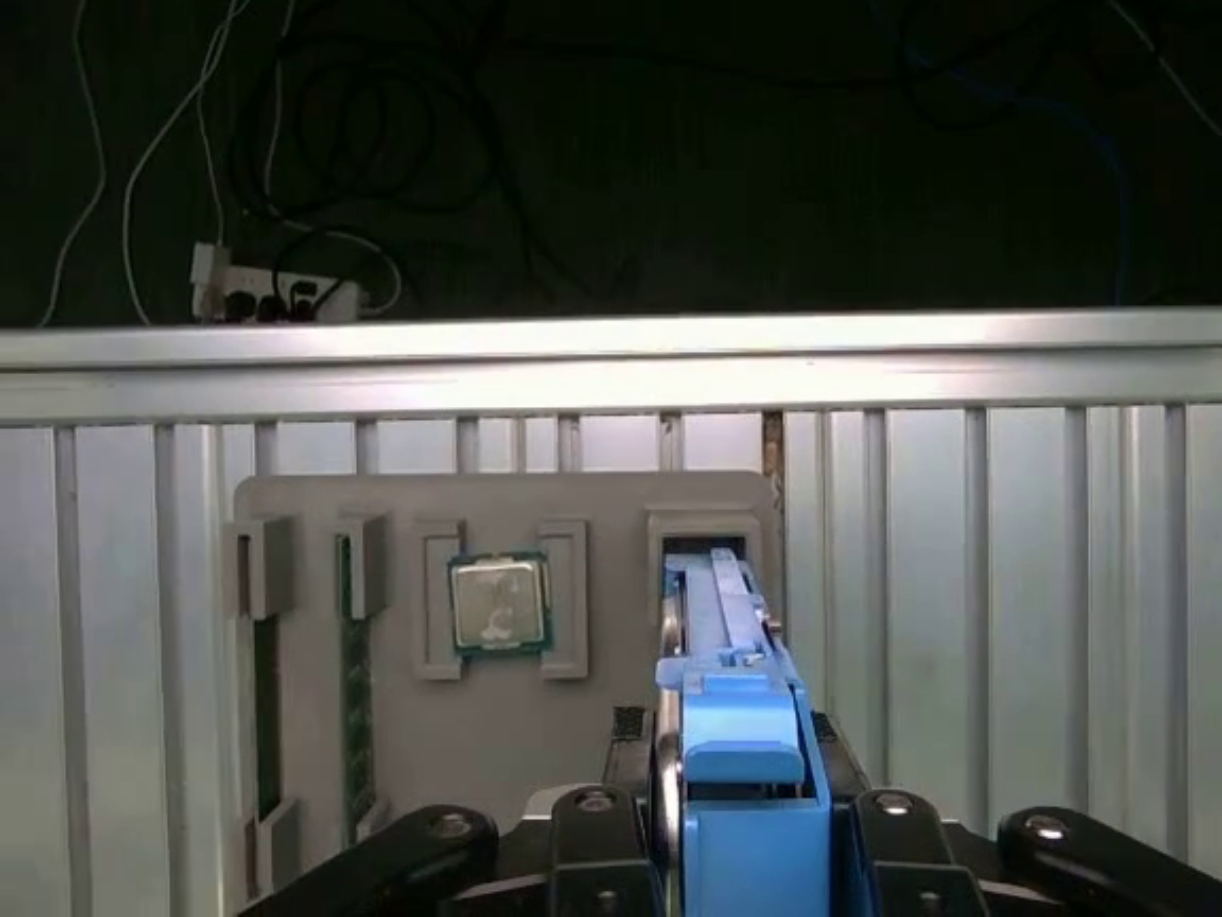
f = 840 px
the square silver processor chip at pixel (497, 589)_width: 0.035 m
